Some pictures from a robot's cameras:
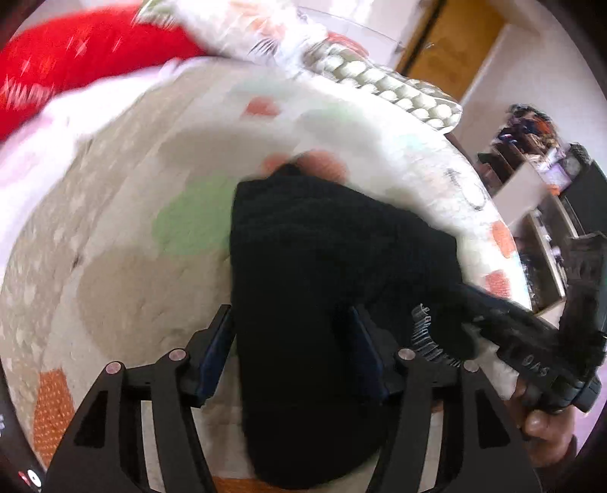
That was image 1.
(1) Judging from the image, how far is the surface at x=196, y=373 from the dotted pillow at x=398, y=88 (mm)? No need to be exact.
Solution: approx 617 mm
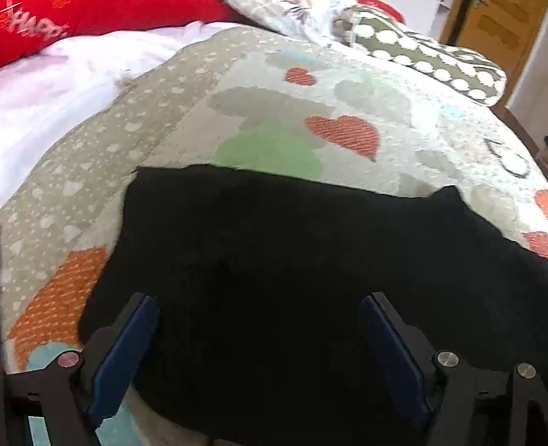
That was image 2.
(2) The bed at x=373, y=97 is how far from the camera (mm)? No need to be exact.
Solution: Maybe 408 mm.
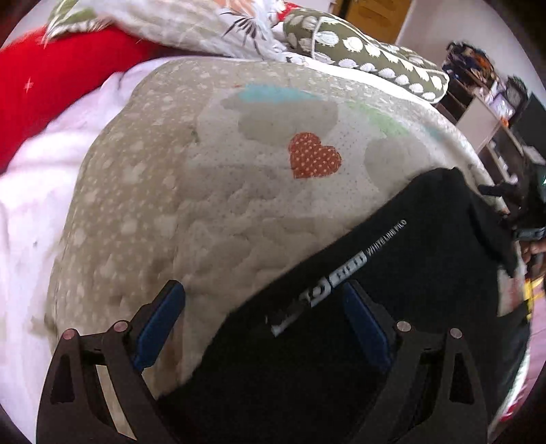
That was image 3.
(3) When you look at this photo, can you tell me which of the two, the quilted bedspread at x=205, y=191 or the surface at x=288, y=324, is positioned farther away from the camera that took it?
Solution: I'd go with the quilted bedspread at x=205, y=191.
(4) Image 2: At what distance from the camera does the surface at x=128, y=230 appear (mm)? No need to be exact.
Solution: Depth: 163 mm.
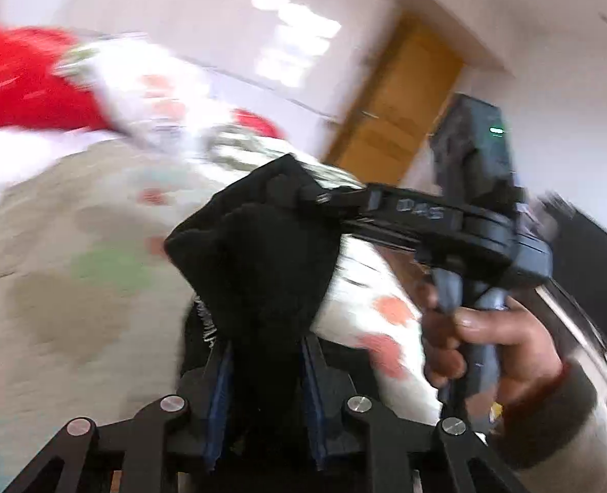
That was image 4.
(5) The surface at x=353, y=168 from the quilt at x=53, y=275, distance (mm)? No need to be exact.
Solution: Approximately 2917 mm.
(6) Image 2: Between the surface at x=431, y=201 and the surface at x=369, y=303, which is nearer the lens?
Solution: The surface at x=369, y=303 is closer to the camera.
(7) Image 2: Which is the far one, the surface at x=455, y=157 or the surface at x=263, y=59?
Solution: The surface at x=263, y=59, I'd say.
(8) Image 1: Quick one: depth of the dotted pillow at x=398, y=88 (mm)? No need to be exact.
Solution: That's 415 mm.
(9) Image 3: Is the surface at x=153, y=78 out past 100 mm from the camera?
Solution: Yes
